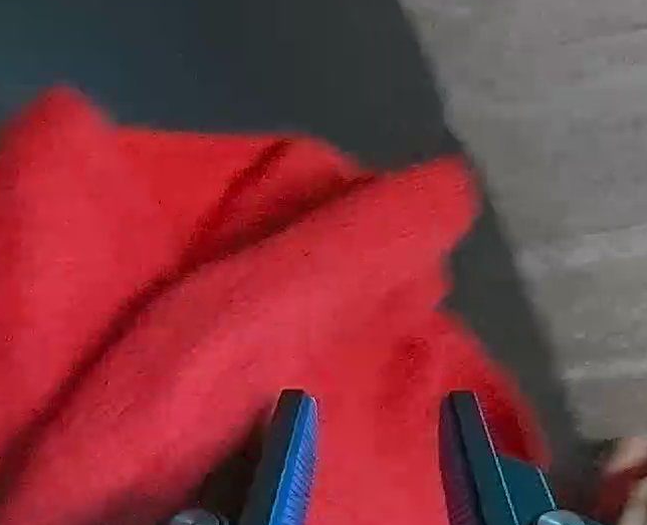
<question>What depth would a depth sensor at the camera report for pixel <135, 396> (mm)?</question>
<answer>It's about 126 mm away.</answer>
<question>Tell me whether pixel <591, 7> is closer to the camera than pixel <125, 121>.</question>
<answer>Nope</answer>
<question>Depth of pixel <606, 307> from the viewer (mm)?</question>
<answer>That's 534 mm.</answer>
<question>From pixel <135, 396>, how far is pixel <633, 285> (mm)?</question>
<answer>497 mm or so.</answer>
<question>If I'm looking through this camera, how far away is pixel <633, 285> (mm)?</question>
<answer>I'd say 508 mm.</answer>
